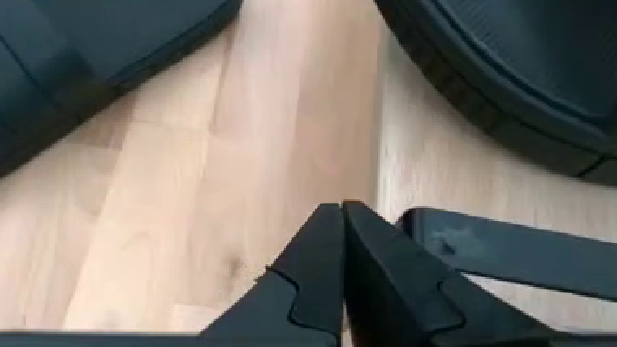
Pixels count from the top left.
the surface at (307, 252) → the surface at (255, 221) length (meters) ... 0.20
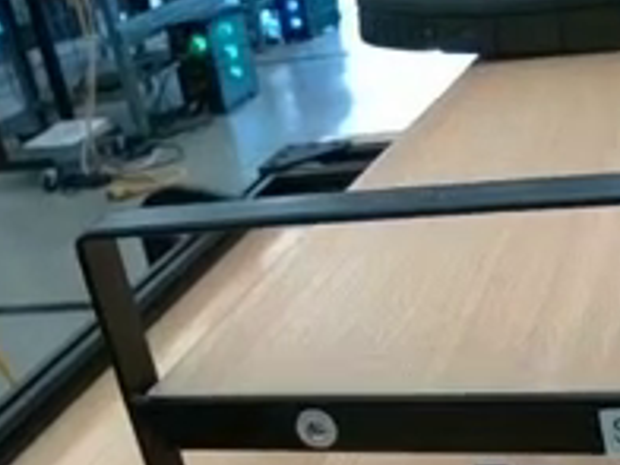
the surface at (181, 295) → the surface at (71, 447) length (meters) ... 0.17
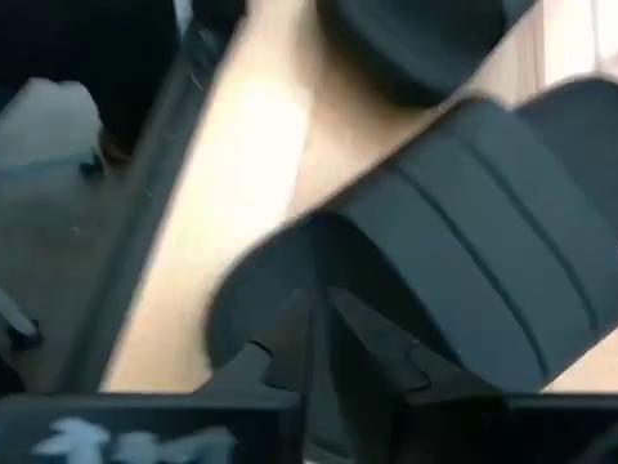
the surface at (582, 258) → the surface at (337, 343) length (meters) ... 0.10
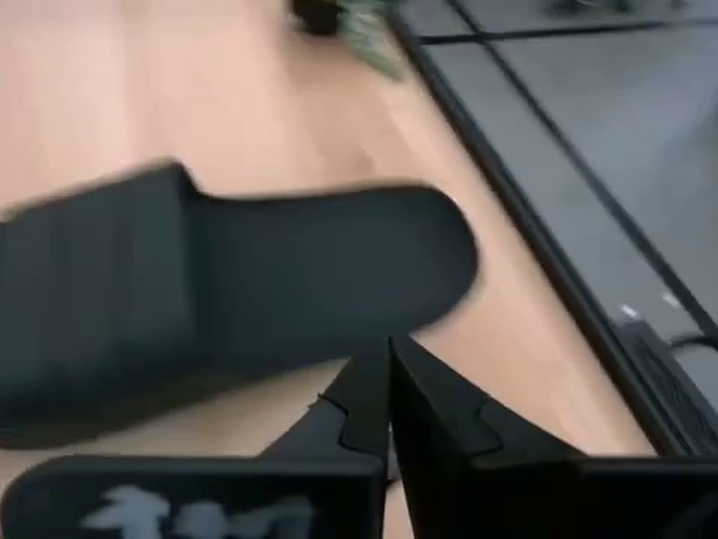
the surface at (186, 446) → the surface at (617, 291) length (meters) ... 1.57
